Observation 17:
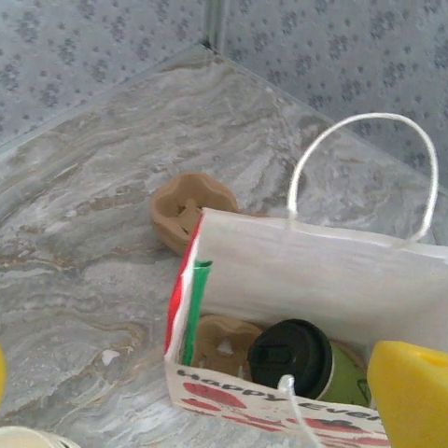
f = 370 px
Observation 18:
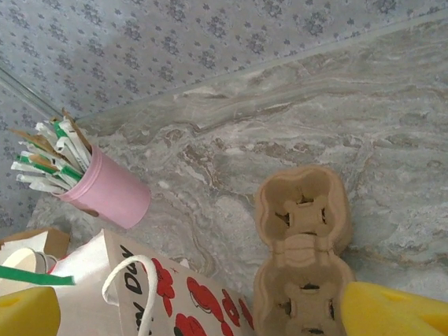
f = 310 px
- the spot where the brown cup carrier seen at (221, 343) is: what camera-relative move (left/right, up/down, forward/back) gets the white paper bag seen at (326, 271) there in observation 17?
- Left 7.1 centimeters, then down 11.1 centimeters, then forward 15.2 centimeters.
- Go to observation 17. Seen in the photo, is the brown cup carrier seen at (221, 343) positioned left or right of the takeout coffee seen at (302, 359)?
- Left.
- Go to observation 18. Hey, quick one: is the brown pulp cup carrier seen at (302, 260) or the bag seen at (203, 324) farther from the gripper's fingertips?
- The brown pulp cup carrier.
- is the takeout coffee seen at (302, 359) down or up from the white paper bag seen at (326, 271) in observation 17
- Down.
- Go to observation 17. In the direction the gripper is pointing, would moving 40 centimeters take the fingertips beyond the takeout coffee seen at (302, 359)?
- Yes.
